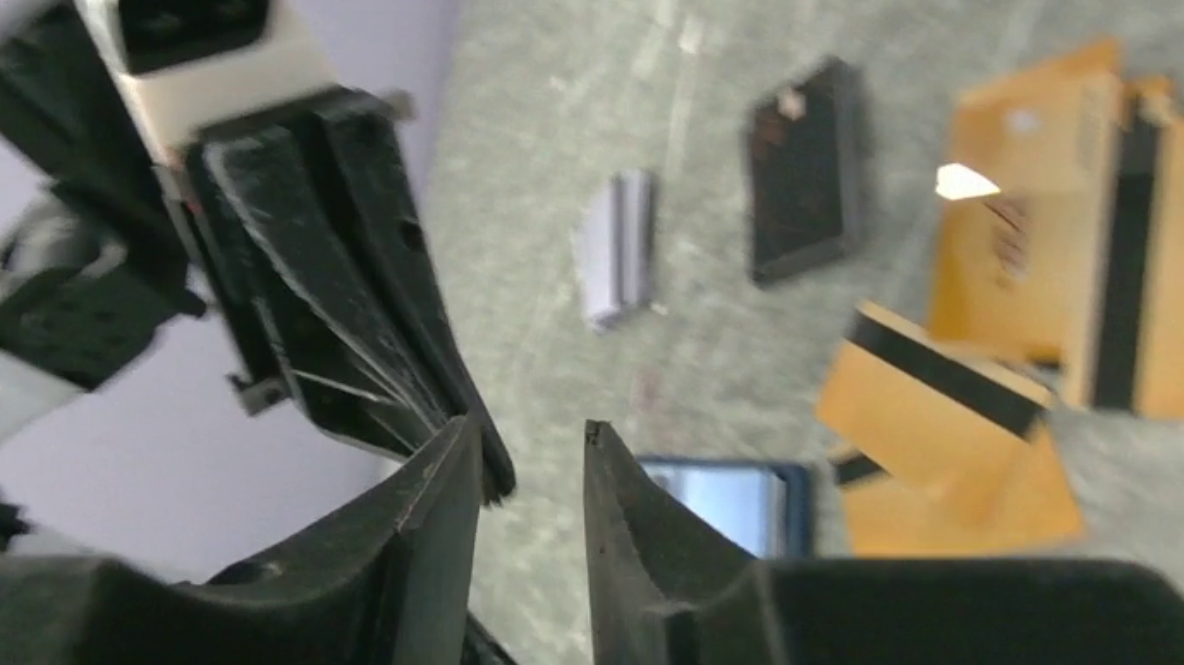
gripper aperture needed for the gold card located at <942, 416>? 0.049 metres
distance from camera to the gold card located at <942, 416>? 0.266 metres
